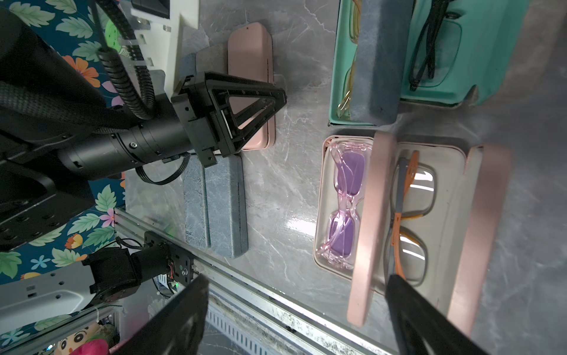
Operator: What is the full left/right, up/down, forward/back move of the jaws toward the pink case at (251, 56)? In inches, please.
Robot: left by 2.3 in, then up by 4.0 in, then forward by 10.3 in
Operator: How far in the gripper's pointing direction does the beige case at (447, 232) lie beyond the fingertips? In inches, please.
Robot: 3.5 in
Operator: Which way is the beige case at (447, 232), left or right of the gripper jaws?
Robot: right
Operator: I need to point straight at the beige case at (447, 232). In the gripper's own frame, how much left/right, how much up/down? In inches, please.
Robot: right by 6.1 in, then down by 1.8 in
